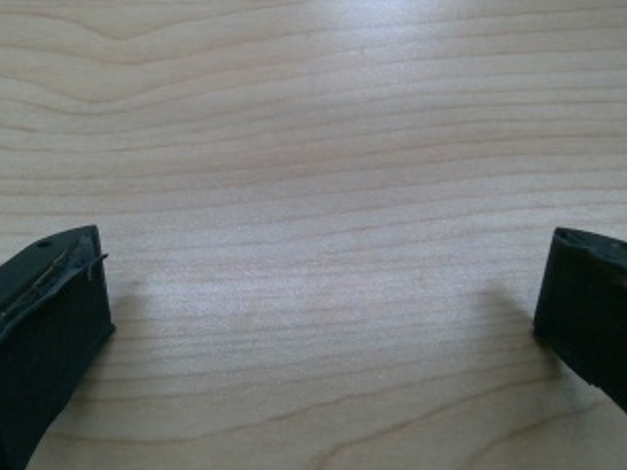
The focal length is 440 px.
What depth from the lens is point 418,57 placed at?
5.15 inches

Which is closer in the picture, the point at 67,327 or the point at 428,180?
the point at 67,327

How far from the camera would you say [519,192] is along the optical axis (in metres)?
0.114

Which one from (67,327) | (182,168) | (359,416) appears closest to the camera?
(67,327)

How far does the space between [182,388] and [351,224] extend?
53mm

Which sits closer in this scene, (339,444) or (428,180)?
(339,444)

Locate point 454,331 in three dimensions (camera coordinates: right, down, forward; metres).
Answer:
(0.031, 0.021, 0.099)

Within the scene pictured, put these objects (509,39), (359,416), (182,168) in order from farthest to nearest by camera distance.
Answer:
(509,39) → (182,168) → (359,416)

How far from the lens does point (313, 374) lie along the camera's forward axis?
0.093 metres

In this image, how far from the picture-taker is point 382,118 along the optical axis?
121 mm

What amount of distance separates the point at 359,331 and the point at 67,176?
8.3cm

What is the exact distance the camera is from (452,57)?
0.432ft

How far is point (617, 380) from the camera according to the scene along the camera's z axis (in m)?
0.074

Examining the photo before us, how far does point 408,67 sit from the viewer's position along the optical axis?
0.423 ft

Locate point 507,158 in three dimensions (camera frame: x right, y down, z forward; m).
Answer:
(0.050, -0.020, 0.118)

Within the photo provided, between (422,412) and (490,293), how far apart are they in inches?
1.23

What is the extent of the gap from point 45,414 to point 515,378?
0.090 meters

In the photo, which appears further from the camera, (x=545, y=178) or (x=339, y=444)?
(x=545, y=178)

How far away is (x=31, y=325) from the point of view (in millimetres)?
61

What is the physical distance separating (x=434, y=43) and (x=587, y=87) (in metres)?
0.044

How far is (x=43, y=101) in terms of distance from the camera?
11.7cm

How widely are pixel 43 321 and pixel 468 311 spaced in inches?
3.33

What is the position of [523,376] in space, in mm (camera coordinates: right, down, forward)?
(44, 30, 96)
